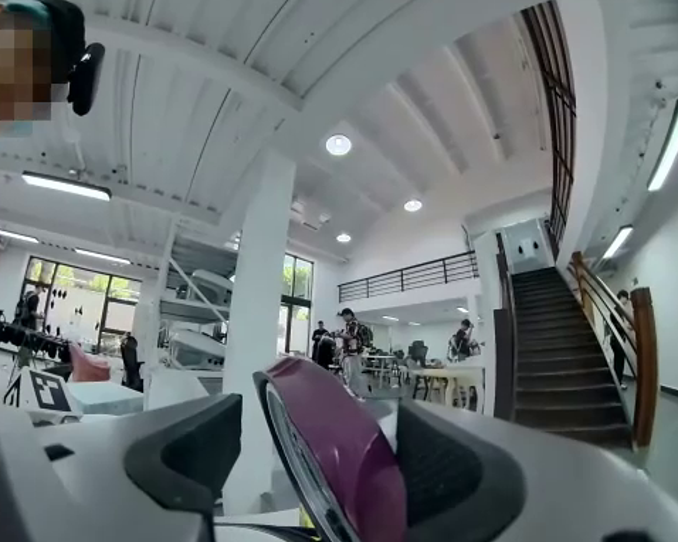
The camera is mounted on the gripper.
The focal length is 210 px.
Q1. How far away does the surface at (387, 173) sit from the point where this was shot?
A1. Looks like 655.7 cm.

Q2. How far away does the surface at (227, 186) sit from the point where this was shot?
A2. Looks like 220.6 cm.

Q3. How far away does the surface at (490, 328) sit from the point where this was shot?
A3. Looks like 183.7 cm.

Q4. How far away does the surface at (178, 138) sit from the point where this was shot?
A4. Looks like 148.3 cm.

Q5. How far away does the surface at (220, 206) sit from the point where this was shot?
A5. Looks like 253.9 cm.

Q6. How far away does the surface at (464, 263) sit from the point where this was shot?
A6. Looks like 605.2 cm.

